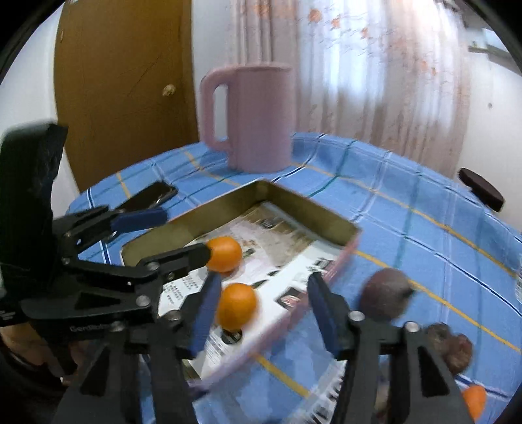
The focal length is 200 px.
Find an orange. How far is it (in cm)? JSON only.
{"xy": [225, 250], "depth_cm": 18.2}
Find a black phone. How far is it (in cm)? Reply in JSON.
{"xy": [155, 195], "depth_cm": 31.4}
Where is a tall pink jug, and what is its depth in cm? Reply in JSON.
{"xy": [260, 96], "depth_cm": 29.7}
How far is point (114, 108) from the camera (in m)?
0.65
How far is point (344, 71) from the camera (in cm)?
82.2
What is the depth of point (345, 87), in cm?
88.8
